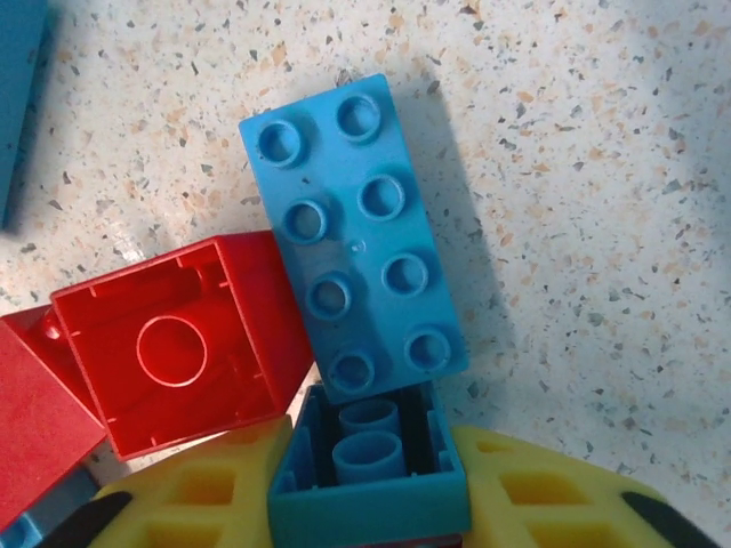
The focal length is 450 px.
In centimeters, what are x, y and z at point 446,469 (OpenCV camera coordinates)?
(1.2, 3.0, 7.1)

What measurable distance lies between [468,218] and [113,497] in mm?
89

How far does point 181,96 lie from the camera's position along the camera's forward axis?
0.359 ft

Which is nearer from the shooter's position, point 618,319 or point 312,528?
point 312,528

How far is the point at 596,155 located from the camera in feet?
0.35

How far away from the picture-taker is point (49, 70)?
11.0 cm

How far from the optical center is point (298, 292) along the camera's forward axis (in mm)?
94

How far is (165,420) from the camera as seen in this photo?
7.8 centimetres

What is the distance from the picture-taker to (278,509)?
0.202 ft

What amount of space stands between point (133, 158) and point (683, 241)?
0.451ft

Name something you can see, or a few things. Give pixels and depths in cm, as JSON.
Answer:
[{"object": "eight-stud blue brick", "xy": [351, 228], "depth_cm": 9.2}, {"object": "upside-down red brick", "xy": [177, 344], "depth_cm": 7.8}, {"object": "lt-blue brick", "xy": [366, 480], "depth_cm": 7.3}]

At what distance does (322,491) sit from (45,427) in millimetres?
63

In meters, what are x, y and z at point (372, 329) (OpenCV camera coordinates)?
(0.001, 0.011, 0.094)

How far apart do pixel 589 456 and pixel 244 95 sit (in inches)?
4.99

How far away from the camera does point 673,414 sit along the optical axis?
11.3cm

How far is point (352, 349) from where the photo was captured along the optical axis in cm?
9.3

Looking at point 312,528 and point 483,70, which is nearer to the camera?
point 312,528

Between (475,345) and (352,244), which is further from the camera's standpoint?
(475,345)
